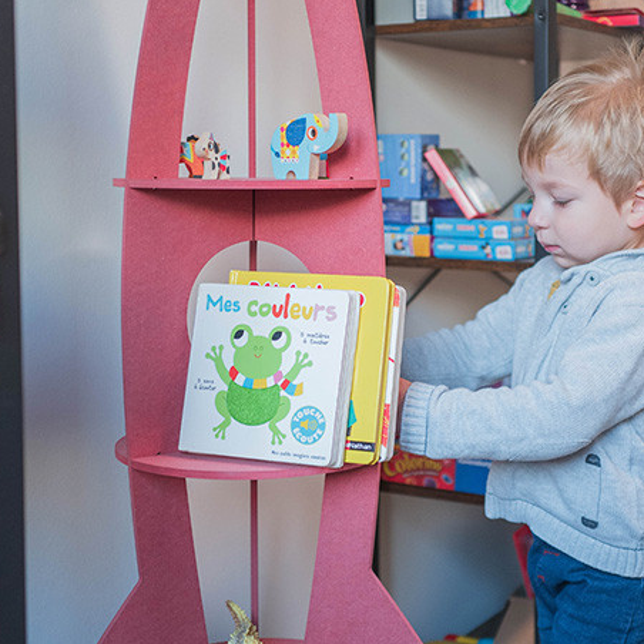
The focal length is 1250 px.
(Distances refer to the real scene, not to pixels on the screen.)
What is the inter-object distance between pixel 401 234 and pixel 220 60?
0.41 metres

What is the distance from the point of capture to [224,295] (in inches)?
56.7

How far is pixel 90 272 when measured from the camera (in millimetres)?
1549

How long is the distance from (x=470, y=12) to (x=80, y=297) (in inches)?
31.8

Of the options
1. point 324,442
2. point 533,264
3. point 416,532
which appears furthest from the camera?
point 416,532

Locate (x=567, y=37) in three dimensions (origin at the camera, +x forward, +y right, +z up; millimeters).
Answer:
(2213, 436, 505)

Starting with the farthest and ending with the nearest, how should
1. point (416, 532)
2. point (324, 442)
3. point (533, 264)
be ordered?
point (416, 532), point (533, 264), point (324, 442)

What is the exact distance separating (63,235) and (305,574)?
0.72m

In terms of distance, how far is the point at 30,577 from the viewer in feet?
4.89

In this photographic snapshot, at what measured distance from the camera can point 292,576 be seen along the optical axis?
1.92 metres

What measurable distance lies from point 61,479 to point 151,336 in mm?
227

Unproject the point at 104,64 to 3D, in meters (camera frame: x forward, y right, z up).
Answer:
(1.54, -0.26, 0.31)

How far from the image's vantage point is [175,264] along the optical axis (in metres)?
1.47

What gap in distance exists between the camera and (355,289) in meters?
1.39

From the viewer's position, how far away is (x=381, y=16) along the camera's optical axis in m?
2.09

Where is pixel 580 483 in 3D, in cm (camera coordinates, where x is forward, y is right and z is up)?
(143, 30, -19)

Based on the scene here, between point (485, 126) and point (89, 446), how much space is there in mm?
1161

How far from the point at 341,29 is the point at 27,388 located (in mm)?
551

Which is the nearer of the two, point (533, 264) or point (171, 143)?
point (171, 143)

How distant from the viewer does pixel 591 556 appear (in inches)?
55.7

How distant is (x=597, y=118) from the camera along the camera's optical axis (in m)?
1.41

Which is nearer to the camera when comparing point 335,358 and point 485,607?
point 335,358

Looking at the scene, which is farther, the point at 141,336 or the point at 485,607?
the point at 485,607
